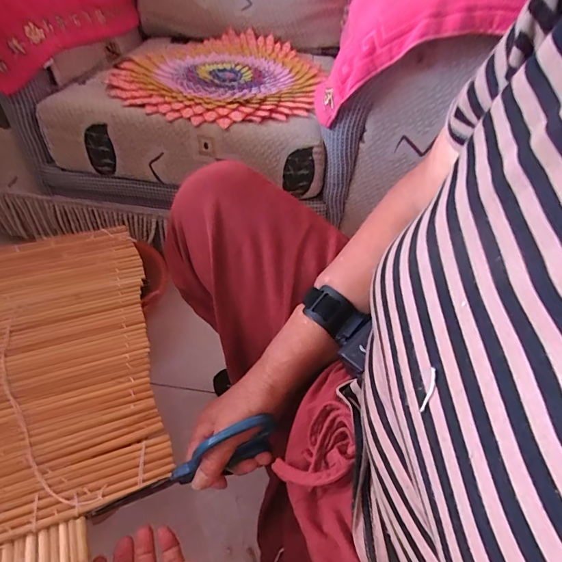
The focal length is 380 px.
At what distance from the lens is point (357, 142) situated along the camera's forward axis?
0.643m

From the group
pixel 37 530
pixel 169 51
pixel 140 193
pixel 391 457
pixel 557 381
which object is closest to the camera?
pixel 557 381

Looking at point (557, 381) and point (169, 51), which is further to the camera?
point (169, 51)

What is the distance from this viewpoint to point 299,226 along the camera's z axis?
1.381 ft

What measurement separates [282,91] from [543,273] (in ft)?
2.378

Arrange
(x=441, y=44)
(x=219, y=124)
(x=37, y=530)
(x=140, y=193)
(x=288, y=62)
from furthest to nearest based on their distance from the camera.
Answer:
1. (x=288, y=62)
2. (x=140, y=193)
3. (x=219, y=124)
4. (x=441, y=44)
5. (x=37, y=530)

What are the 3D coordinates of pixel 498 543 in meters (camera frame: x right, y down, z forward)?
(0.077, 0.093, 0.136)

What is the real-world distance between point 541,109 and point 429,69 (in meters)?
0.444

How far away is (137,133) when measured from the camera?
671 millimetres

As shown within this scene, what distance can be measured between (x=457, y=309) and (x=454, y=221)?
2.08 inches

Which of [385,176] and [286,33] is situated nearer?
[385,176]

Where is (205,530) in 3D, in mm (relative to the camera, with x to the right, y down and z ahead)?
(-108, 356, 547)

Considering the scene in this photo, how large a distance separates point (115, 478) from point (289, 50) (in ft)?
3.125

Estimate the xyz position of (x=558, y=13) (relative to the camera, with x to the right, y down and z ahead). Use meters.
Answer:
(0.141, -0.137, 0.196)

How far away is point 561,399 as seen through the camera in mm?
135

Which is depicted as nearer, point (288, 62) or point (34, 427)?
point (34, 427)

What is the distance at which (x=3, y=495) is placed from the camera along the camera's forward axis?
344mm

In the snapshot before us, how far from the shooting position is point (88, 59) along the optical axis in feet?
2.737

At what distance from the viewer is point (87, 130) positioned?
2.261 feet

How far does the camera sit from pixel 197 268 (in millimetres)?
431

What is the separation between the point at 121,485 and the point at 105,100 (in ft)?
2.125

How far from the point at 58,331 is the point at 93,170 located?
398mm

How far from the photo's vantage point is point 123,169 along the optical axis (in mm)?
731
